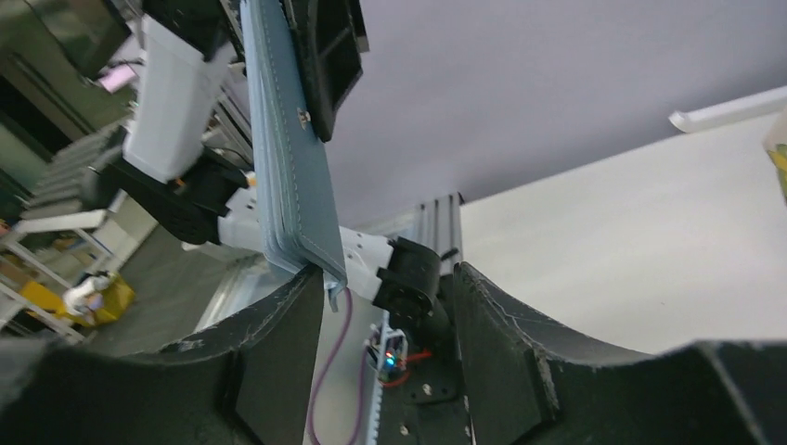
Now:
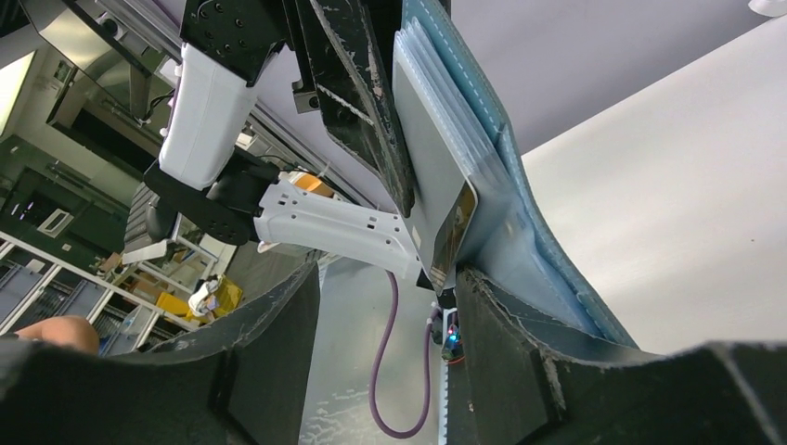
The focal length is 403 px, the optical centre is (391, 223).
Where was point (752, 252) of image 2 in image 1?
[663, 313]
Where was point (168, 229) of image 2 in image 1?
[106, 200]
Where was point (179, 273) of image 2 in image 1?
[57, 263]
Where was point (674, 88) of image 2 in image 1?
[610, 170]
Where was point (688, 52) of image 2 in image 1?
[621, 144]
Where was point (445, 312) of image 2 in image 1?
[384, 336]
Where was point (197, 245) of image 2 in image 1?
[90, 235]
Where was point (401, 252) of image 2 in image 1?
[362, 268]
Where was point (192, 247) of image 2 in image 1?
[84, 236]
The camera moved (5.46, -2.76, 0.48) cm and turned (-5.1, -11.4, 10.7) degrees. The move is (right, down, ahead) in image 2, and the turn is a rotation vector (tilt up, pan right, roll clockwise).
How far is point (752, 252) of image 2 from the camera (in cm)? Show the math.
Match in image 1: (663, 313)
Lens distortion: small
Without the rotation = (663, 313) rotated by (5.1, 11.4, -10.7) degrees = (807, 220)
Disparity in x = 807 - 752 = 55 px
Pixels from centre = 807 - 391 = 416 px
Depth = (focal length * move right - pixels from centre * move ahead) / disparity = (403 * 5.46 - 416 * 0.48) / 55 = (2200.38 - 199.68) / 55 = 2000.7 / 55 = 36.4 cm
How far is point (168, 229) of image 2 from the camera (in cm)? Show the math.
Match in image 1: (106, 200)
Lens distortion: small
Without the rotation = (106, 200) rotated by (5.1, 11.4, -10.7) degrees = (209, 209)
Disparity in x = 209 - 168 = 41 px
Pixels from centre = 209 - 391 = -182 px
Depth = (focal length * move right - pixels from centre * move ahead) / disparity = (403 * 5.46 - (-182) * 0.48) / 41 = (2200.38 - (-87.36)) / 41 = 2287.74 / 41 = 55.8 cm
